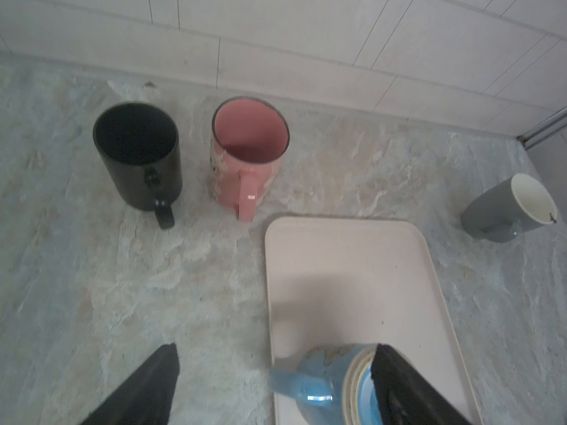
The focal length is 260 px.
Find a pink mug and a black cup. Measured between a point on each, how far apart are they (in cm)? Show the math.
Pink mug: pixel (250, 138), depth ≈ 33.3 cm
Black cup: pixel (134, 131), depth ≈ 30.7 cm
Offset across the image ≈ 13.5 cm
Depth offset = 33.3 - 30.7 = 2.6 cm
Total distance = sqrt(offset across the image^2 + depth offset^2) = sqrt(13.5^2 + 2.6^2) = 13.7 cm
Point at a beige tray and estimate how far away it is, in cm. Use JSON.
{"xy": [353, 285], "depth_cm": 36.7}
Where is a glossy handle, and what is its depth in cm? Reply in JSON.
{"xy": [302, 387], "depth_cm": 21.5}
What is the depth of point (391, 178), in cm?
47.8
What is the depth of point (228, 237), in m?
0.352
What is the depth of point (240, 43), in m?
0.417
